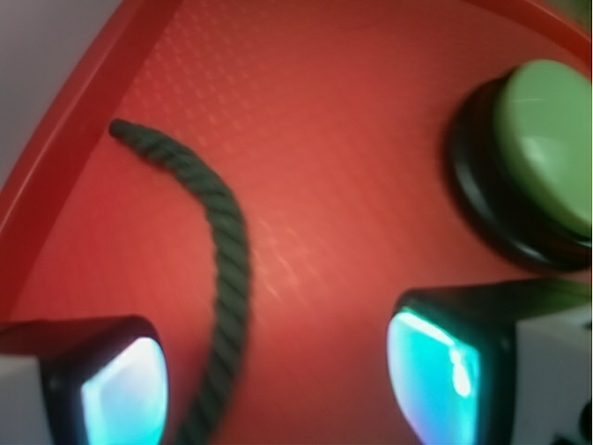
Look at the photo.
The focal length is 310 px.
Query: From this vantage point, how far off is the point at x=240, y=95?
A) 105 centimeters
B) 53 centimeters
C) 27 centimeters
D) 14 centimeters
Result: D)
Query: farther from camera: the point at x=237, y=114 or the point at x=61, y=300?
A) the point at x=61, y=300
B) the point at x=237, y=114
Result: B)
Query: please estimate depth for the point at x=220, y=374
A) 10 centimeters
B) 5 centimeters
Result: A)
Query: the depth at the point at x=206, y=275?
A) 22 centimeters
B) 11 centimeters
Result: B)
Query: I want to know how far the point at x=449, y=112 is from the camera.
A) 13 centimeters
B) 9 centimeters
C) 29 centimeters
D) 20 centimeters
Result: A)
Query: Report the depth value at the point at x=463, y=270.
A) 12 centimeters
B) 17 centimeters
Result: A)
Query: Distance, the point at x=237, y=114 to the point at x=463, y=270?
A) 5 centimeters
B) 3 centimeters
C) 23 centimeters
D) 11 centimeters
Result: D)
